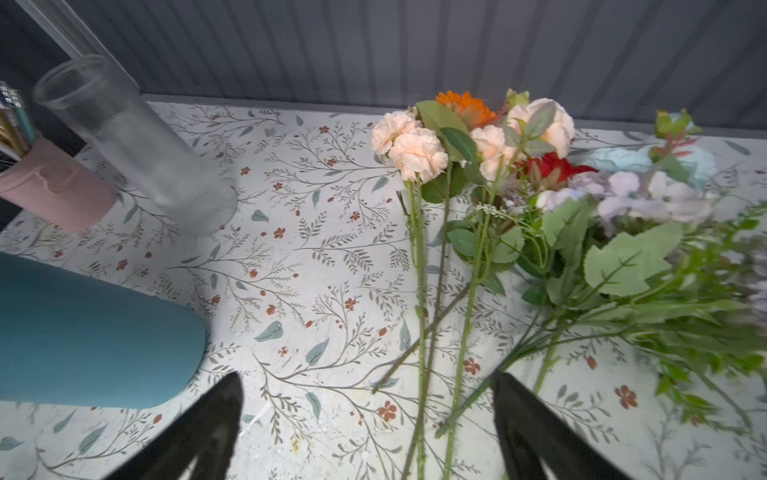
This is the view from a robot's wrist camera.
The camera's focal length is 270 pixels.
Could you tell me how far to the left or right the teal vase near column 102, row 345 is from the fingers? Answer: Close to 20.5cm left.
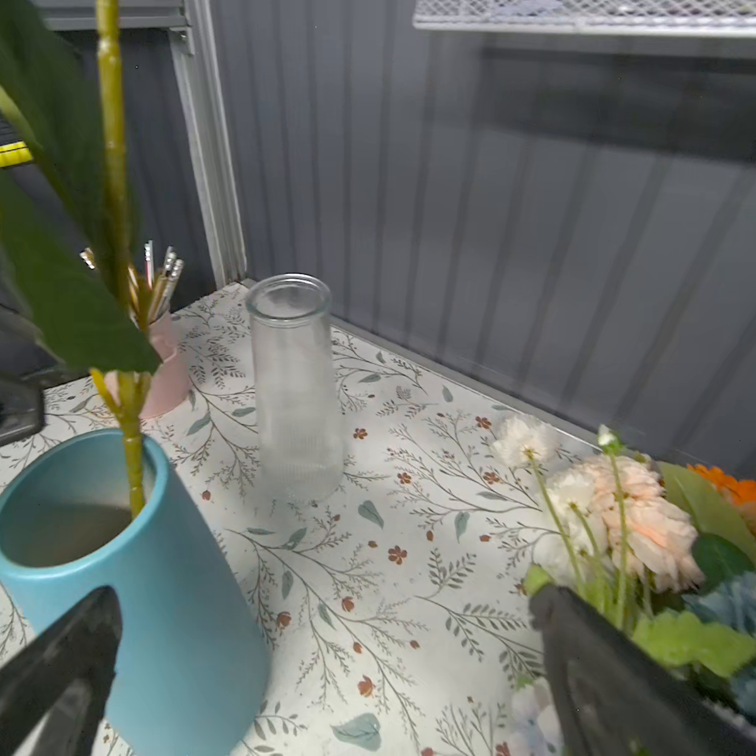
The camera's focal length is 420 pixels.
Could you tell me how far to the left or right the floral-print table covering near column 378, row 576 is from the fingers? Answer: Close to 4.2cm right.
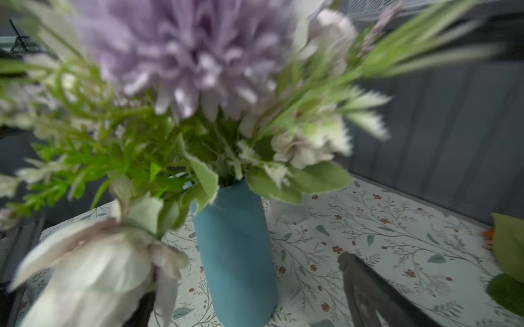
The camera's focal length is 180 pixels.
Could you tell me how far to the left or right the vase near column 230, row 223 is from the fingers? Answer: Close to 2.0cm left.
